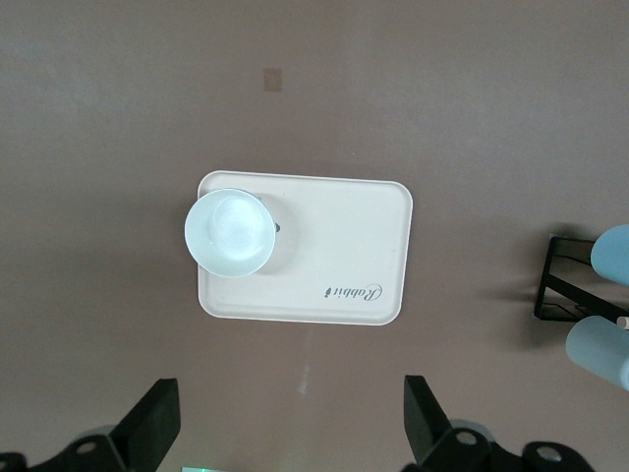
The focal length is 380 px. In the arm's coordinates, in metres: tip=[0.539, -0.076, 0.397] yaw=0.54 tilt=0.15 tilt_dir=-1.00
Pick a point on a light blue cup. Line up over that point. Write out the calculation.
Light blue cup: at (230, 225)
Spot straight below the gripper: (309, 218)
Offset right in the picture ≈ -0.110 m
Offset up in the picture ≈ -0.005 m
Picture right, in the arm's axes = (cos(yaw), sin(yaw)) = (cos(0.54), sin(0.54)) = (0.858, 0.514)
Picture up, in the arm's axes = (-sin(yaw), cos(yaw)) = (-0.514, 0.858)
Move = offset right × picture right + offset up × picture up = -0.110 × (0.858, 0.514) + (-0.005) × (-0.514, 0.858) = (-0.092, -0.061) m
Target = tip + move = (0.539, -0.076) + (-0.092, -0.061) = (0.447, -0.137) m
Distance to move = √((-0.092)² + (-0.061)²) = 0.110 m
Already lined up (within 0.02 m)? 0.110 ≥ 0.02, so no
